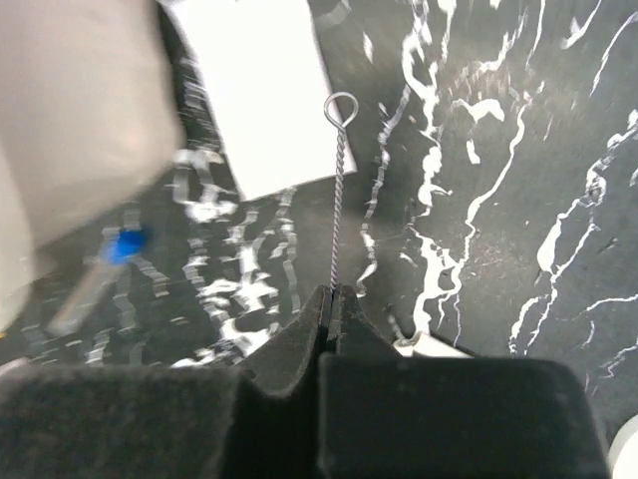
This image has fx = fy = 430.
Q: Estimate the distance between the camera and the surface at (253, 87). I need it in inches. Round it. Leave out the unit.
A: 8
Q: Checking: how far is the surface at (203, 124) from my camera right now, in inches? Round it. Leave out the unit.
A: 9
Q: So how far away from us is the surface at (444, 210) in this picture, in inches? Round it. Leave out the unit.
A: 8
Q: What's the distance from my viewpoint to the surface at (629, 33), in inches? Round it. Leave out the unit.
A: 7
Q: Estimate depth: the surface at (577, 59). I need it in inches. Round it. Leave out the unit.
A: 7
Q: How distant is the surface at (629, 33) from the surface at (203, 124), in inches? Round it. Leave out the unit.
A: 8
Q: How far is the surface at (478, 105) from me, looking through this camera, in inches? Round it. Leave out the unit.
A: 8
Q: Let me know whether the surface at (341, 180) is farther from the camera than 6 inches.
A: yes
